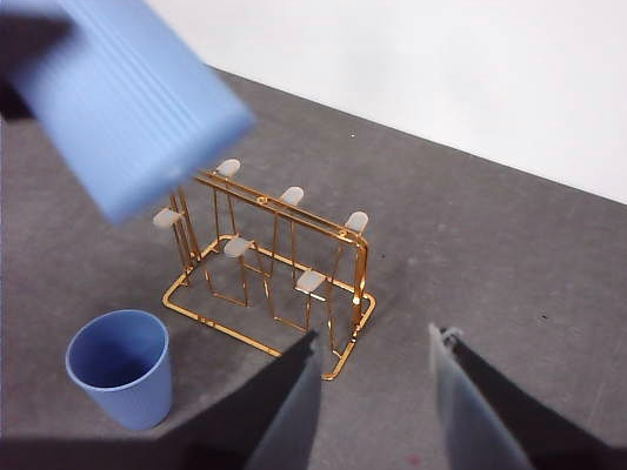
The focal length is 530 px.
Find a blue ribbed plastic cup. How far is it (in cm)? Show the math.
Location: (119, 354)
Edges: (89, 323), (171, 404)
Apparent size = √((171 − 89)² + (404 − 323)²) = 115 px
Actual size ≈ 11.3 cm
Depth = focal length × actual size / apparent size = 530 × 11.3 / 115 = 52.1 cm
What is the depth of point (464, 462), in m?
0.105
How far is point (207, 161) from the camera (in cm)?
22.4
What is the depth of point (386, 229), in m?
0.755
